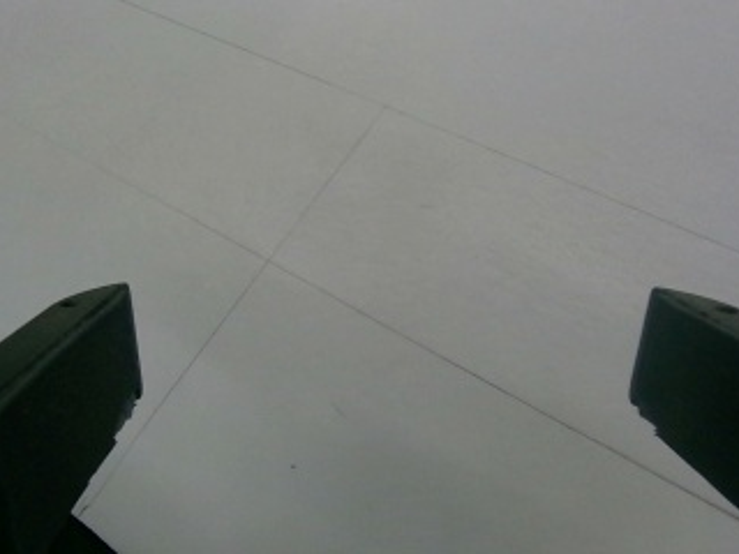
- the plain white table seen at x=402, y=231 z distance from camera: 204 mm
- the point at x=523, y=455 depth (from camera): 167 mm
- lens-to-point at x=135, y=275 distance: 196 mm
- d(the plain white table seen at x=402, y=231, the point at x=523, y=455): 92 mm
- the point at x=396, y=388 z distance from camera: 176 mm
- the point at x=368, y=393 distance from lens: 176 mm
